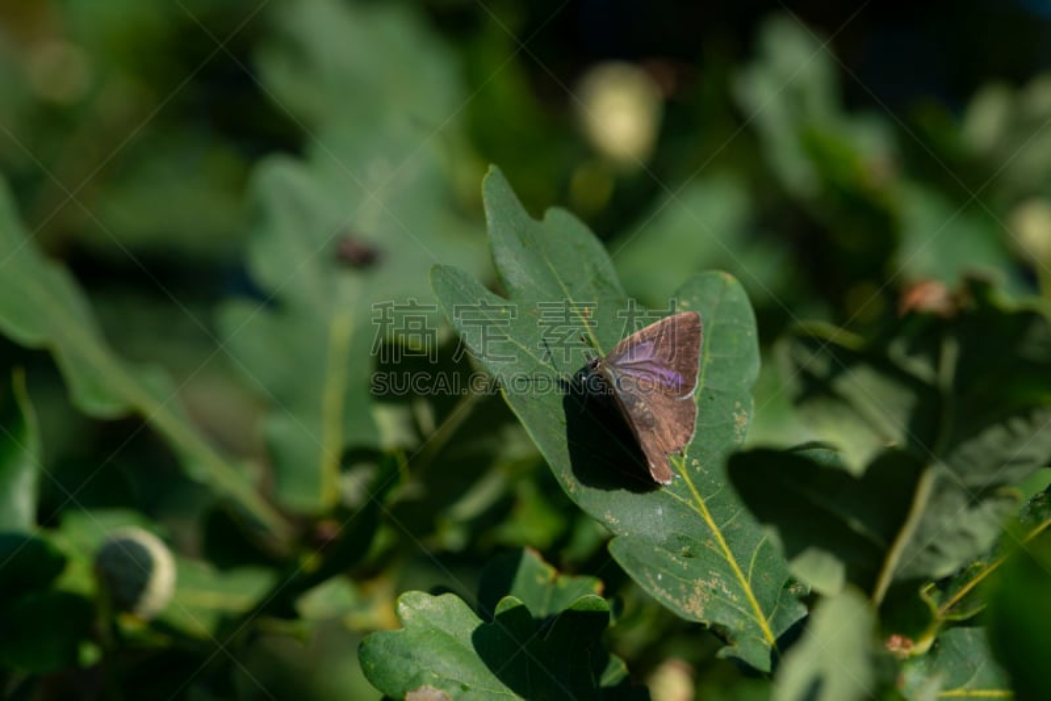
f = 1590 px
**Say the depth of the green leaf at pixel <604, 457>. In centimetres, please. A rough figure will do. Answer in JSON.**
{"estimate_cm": 22}

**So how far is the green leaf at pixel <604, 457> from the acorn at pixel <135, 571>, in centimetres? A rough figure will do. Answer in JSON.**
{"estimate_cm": 9}

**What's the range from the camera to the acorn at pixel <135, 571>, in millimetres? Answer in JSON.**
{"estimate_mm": 264}

